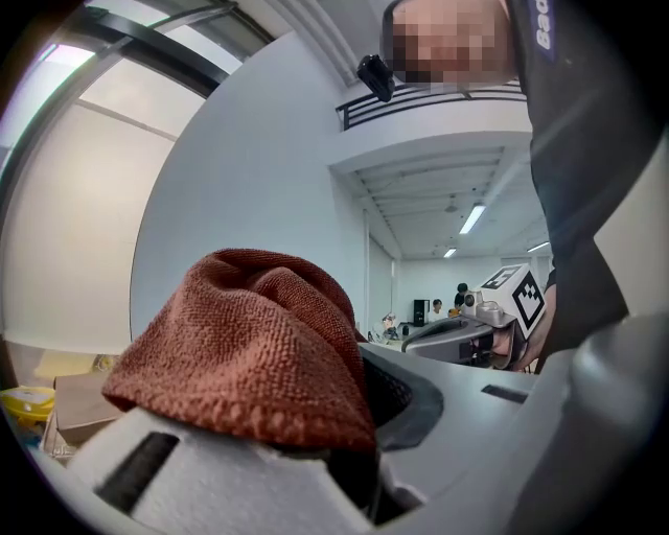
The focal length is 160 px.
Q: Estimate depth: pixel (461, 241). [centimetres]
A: ~282.9 cm
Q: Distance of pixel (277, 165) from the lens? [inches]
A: ~33.7 in
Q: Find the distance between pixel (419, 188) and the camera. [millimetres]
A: ~1639 mm
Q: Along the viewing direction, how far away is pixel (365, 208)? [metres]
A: ~1.986 m
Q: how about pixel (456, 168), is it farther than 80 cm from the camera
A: Yes
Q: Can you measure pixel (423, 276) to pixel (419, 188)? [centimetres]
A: ~252.6 cm
